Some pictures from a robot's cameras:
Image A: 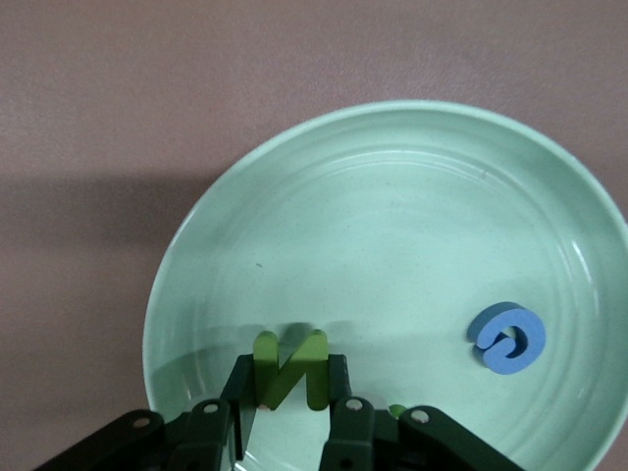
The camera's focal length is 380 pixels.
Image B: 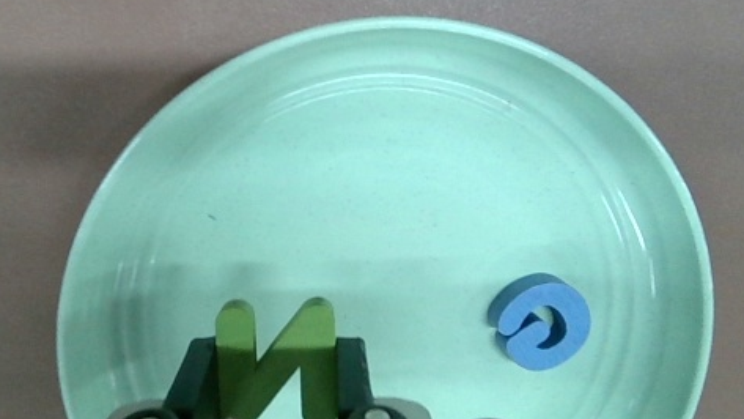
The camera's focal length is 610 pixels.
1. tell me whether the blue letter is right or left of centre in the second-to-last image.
Right.
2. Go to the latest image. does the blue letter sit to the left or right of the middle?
Right.
